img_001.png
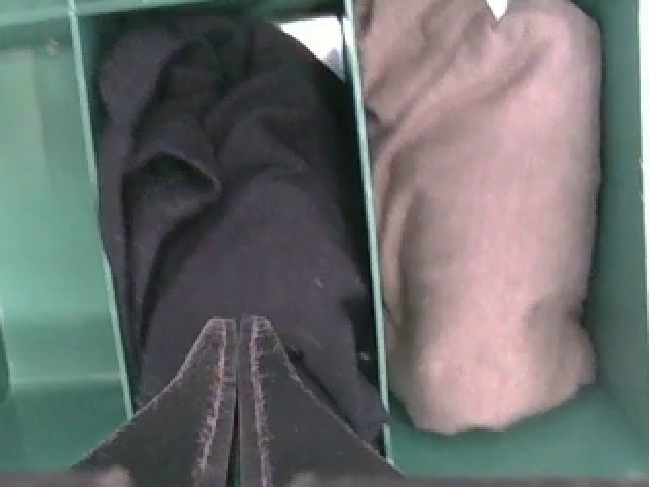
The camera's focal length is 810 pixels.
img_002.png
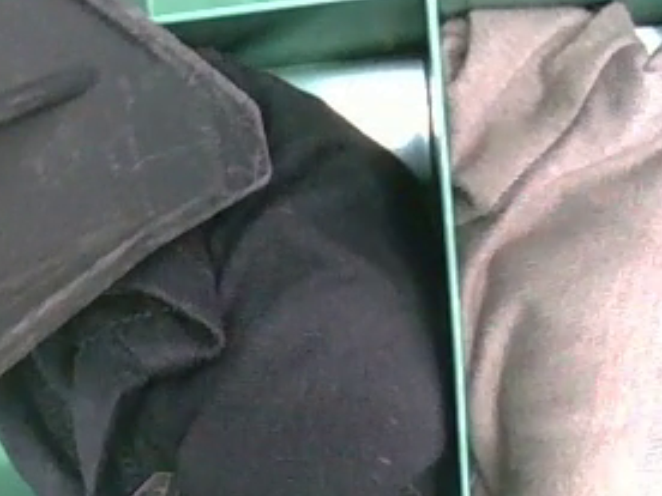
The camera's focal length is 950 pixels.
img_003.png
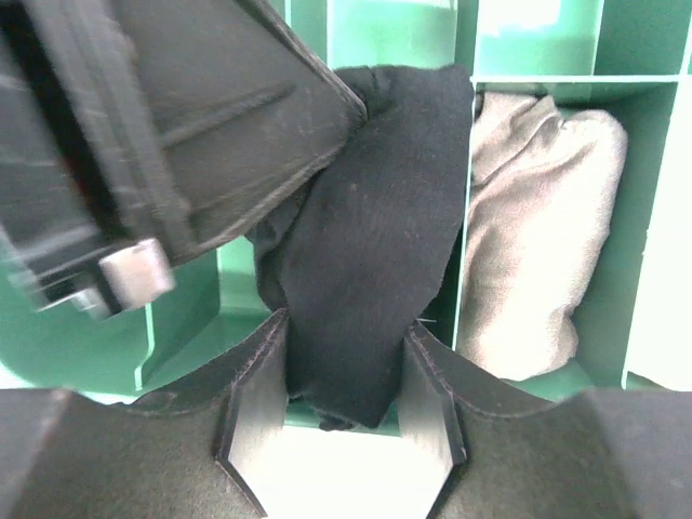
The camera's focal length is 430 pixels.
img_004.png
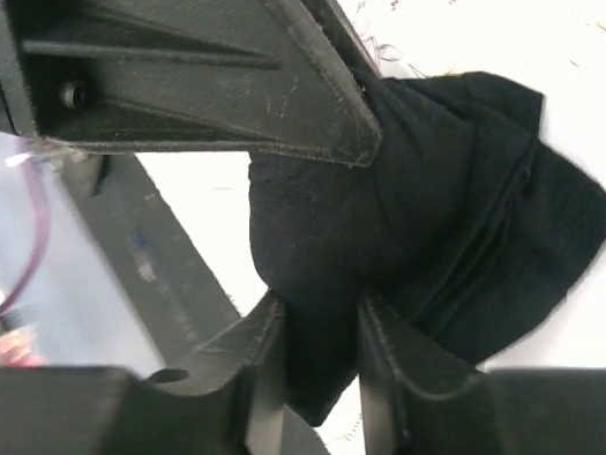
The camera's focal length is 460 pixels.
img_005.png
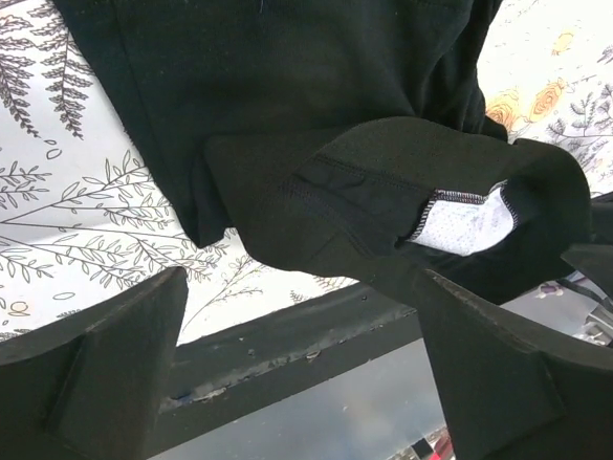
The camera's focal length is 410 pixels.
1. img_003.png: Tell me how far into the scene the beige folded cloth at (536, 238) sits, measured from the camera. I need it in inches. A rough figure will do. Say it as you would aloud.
Six inches.
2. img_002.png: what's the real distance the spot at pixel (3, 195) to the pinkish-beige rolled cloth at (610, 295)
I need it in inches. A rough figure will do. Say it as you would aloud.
Four inches.
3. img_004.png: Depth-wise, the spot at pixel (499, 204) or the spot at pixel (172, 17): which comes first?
The spot at pixel (172, 17).
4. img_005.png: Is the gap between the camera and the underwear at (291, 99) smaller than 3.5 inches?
No.
